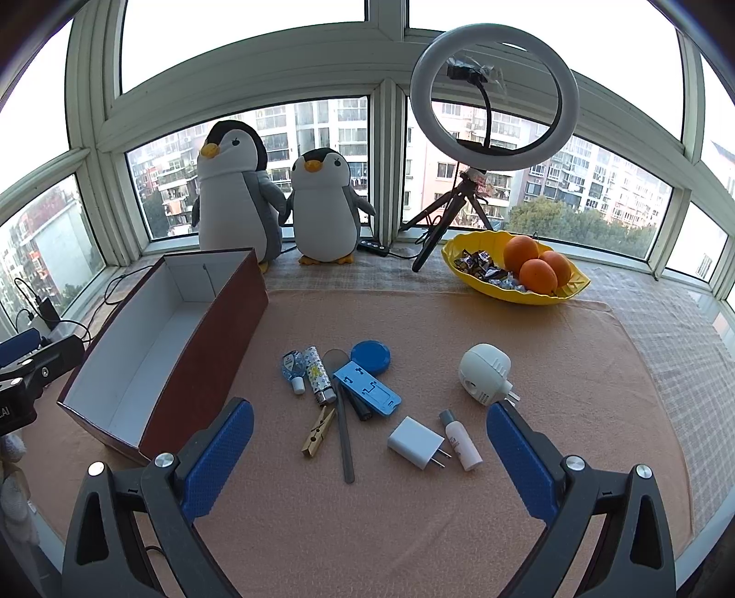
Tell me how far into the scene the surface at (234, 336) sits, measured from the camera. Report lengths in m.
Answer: Looks like 0.333 metres.
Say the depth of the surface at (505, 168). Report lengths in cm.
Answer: The depth is 38.1 centimetres.
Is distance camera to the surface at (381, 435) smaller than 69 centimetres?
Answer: yes
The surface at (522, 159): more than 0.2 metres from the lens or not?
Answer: yes
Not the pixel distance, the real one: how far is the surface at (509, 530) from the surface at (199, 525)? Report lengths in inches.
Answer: Approximately 12.2 inches.
